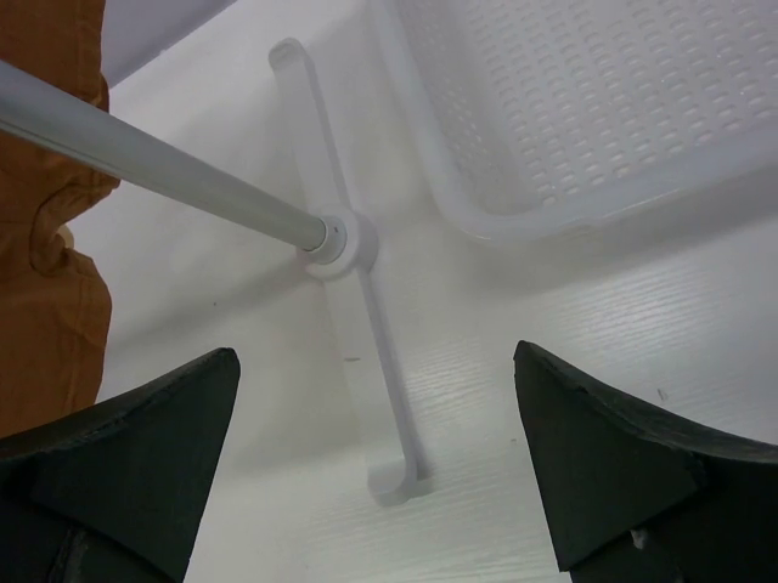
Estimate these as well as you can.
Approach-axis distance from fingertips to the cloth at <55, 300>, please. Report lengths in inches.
Around 3.2 in to go.
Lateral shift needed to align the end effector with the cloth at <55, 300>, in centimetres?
17.4 cm to the left, roughly.
